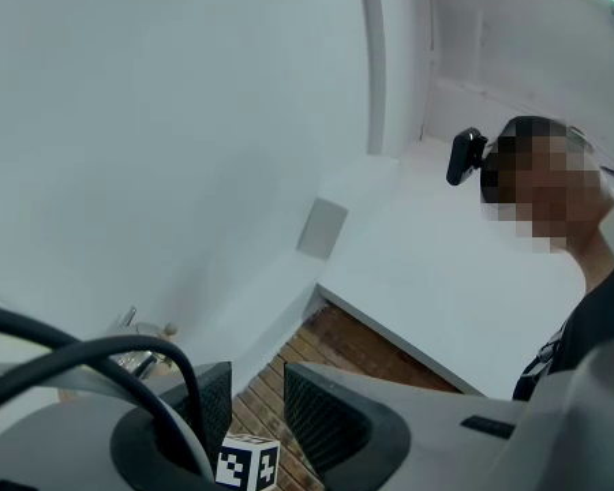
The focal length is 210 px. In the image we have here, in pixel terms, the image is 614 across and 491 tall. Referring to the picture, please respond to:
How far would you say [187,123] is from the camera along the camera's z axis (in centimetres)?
32.6

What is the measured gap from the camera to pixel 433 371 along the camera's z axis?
0.67 meters

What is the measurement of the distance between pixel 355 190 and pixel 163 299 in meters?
0.77

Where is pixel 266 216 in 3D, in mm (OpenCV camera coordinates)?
(-122, -92, 627)

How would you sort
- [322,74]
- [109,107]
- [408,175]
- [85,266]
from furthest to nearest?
[408,175] → [322,74] → [85,266] → [109,107]

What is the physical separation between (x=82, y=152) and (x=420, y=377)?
1.12 metres

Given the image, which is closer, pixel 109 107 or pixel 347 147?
pixel 109 107

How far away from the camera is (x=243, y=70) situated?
0.37m

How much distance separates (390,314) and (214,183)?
2.255ft

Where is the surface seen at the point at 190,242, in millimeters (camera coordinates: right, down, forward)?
(-275, -12, 439)

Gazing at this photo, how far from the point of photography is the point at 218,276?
0.56 m

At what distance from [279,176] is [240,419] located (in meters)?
0.85

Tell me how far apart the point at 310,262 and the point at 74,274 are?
2.362ft

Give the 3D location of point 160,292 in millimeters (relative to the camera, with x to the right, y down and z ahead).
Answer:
(-355, 114, 413)

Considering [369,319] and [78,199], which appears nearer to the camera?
[78,199]

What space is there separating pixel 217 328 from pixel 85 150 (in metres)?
0.62

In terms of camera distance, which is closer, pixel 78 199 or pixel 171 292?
pixel 78 199

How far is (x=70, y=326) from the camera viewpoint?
23.2 centimetres

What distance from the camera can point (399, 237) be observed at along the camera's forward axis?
0.92m

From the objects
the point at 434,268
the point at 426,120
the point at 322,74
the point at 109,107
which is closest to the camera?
the point at 109,107

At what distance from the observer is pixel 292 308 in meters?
0.71

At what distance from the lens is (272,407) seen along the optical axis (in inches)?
24.00

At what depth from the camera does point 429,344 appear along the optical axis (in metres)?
0.63
